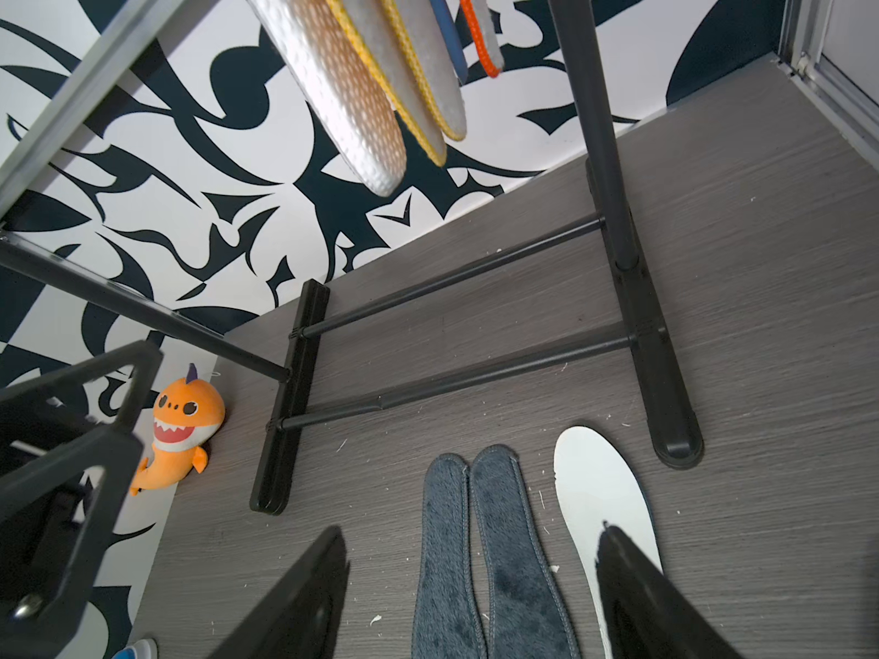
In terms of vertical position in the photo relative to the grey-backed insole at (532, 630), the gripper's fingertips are further up.
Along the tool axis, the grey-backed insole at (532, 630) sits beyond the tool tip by 120 millimeters.
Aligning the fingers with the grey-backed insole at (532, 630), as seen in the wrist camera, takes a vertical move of 278 millimeters down.
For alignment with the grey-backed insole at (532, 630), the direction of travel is right.
